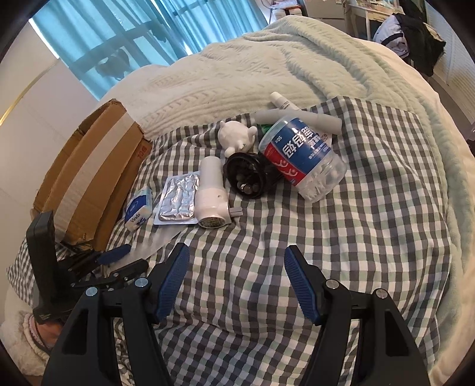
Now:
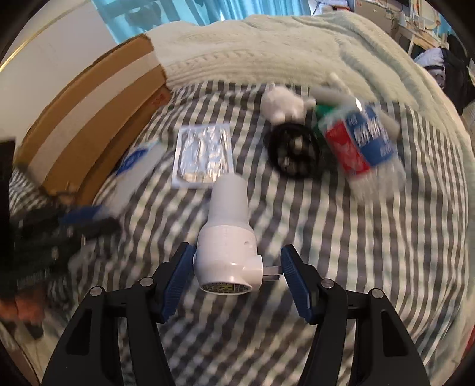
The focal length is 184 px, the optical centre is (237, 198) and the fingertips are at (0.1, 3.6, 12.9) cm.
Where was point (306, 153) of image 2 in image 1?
[256, 173]
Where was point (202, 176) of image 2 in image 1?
[179, 216]
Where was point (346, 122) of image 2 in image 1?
[273, 140]
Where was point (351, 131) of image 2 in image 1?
[279, 146]
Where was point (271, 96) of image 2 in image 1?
[223, 132]
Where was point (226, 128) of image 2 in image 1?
[197, 174]
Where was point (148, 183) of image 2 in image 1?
[146, 225]
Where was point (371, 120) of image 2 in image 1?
[295, 131]
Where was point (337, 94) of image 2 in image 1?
[277, 112]
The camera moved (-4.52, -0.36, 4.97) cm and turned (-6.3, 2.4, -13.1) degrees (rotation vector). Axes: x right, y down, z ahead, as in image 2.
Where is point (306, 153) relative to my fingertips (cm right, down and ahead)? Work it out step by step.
Same point in image 1: (256, 173)
Lens distortion: too large to triangulate
Depth by eye ≈ 16.2 cm
Right of the camera ≈ 6.5 cm
Down from the camera ≈ -4.4 cm
Offset = (right, down, depth) - fingertips = (6.5, -4.4, 16.2) - (0.1, 3.6, 12.9) = (6.4, -8.0, 3.3) cm
Is that point where the fingertips would close? no
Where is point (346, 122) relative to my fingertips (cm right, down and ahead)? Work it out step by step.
Same point in image 1: (273, 140)
Lens distortion: too large to triangulate
Depth by eye ≈ 12.1 cm
Right of the camera ≈ 8.9 cm
Down from the camera ≈ -6.2 cm
Offset = (right, down, depth) - fingertips = (8.9, -6.2, 12.1) - (0.1, 3.6, 12.9) = (8.8, -9.8, -0.8) cm
Is that point where the fingertips would close? no
